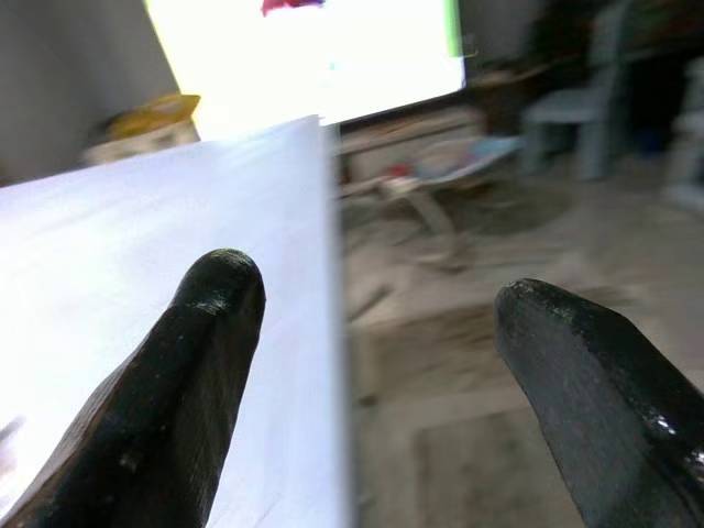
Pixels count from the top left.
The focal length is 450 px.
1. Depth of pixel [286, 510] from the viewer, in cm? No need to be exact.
roughly 22 centimetres
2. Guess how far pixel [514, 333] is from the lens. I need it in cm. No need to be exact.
roughly 10 centimetres
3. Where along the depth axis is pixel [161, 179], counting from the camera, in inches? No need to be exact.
roughly 33 inches
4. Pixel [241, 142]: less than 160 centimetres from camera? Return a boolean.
true
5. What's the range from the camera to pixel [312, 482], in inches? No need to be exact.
roughly 9 inches
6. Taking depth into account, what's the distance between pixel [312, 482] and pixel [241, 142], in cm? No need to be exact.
roughly 76 centimetres
